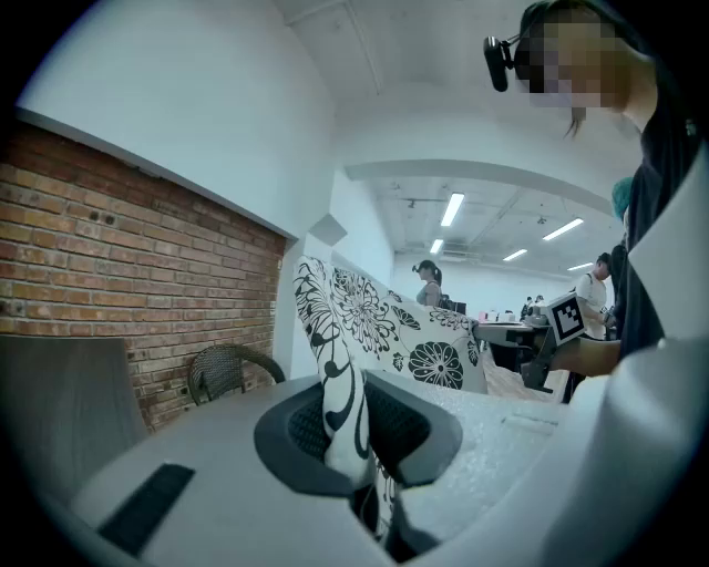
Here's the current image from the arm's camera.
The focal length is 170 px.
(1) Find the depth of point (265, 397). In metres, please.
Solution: 0.06 m
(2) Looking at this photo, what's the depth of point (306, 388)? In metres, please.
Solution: 0.08 m
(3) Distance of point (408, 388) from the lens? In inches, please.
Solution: 3 in
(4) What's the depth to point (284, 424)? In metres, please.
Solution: 0.05 m
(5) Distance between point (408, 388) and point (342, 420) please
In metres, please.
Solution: 0.04 m
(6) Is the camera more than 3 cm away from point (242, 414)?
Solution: Yes
